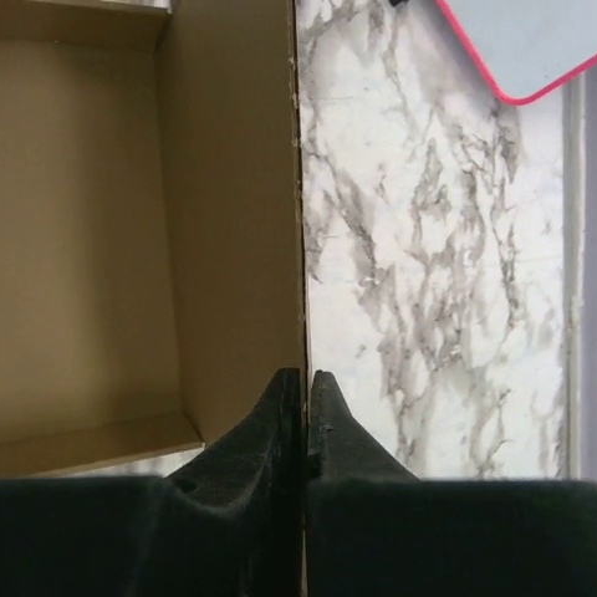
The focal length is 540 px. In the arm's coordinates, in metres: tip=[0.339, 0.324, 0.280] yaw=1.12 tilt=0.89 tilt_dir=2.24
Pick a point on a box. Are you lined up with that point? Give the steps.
Box: pixel (50, 217)
Where the gripper would land if it went straight down: (149, 298)
Offset right in the image: about -0.057 m
Offset up in the image: about 0.054 m
Image right, in the arm's axes = (cos(yaw), sin(yaw)) = (cos(1.12), sin(1.12)) = (0.436, 0.900)
Image up, in the arm's axes = (-sin(yaw), cos(yaw)) = (-0.900, 0.436)
Move = offset right * image right + offset up * image up = -0.057 * (0.436, 0.900) + 0.054 * (-0.900, 0.436) = (-0.073, -0.028) m
Target = tip + move = (0.339, 0.324) + (-0.073, -0.028) = (0.266, 0.296) m
Distance to move = sqrt((-0.073)^2 + (-0.028)^2) = 0.078 m
Lined up (within 0.02 m)? 0.078 >= 0.02, so no
